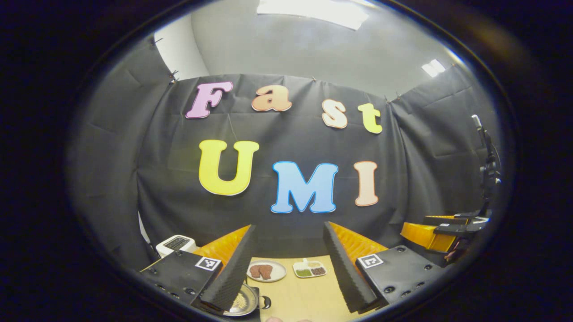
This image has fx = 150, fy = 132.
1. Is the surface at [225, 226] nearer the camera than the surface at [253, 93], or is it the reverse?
surface at [225, 226]
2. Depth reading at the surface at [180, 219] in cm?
37.4
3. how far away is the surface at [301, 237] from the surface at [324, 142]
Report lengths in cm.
38.1
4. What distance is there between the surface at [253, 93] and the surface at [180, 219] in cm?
59.9
